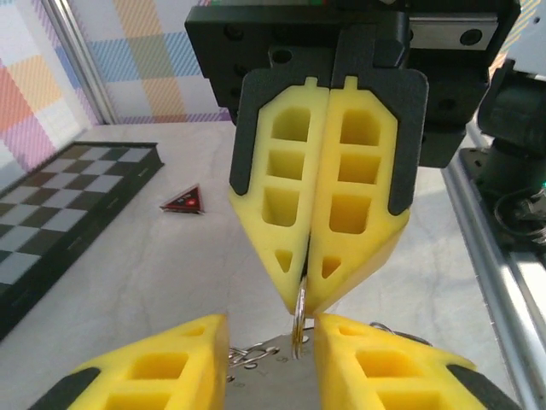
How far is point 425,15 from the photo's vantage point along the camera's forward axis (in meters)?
0.102

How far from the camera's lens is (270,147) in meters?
0.094

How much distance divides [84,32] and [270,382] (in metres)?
0.800

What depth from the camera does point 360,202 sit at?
0.089 metres

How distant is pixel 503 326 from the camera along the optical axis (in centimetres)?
28.5

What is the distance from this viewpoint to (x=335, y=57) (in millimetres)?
94

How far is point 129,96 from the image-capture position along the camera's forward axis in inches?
31.38

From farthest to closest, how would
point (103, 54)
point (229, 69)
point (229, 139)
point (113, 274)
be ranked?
point (103, 54)
point (229, 139)
point (113, 274)
point (229, 69)

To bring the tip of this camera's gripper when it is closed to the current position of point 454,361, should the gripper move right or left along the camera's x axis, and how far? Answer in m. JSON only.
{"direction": "right", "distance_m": 0.036}

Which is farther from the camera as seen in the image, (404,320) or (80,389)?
(404,320)

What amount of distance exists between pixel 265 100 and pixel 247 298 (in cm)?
27.2

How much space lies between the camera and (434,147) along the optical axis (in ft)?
0.438

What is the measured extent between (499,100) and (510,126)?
0.095 feet

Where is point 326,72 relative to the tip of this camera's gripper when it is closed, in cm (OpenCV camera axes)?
(1.6, -7.4, 0.4)

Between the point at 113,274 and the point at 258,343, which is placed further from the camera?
the point at 113,274

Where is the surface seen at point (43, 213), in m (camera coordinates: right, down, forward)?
(-0.294, 0.010, 0.434)

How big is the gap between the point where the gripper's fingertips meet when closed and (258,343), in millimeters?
224

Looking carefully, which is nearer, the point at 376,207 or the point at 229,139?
the point at 376,207

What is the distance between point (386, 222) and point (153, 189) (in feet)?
1.589

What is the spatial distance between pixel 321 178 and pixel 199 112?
750 millimetres

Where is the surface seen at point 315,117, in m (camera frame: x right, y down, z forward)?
(0.013, -0.025, 0.093)

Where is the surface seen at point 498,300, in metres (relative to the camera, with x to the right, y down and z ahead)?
(0.213, 0.087, 0.306)

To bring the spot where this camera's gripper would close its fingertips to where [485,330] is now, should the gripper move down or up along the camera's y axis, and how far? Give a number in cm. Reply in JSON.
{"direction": "down", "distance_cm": 7.0}

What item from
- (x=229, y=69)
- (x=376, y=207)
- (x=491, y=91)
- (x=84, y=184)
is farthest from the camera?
(x=84, y=184)

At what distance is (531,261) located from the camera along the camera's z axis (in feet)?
1.079

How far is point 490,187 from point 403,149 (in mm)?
388

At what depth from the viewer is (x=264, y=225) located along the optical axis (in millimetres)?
92
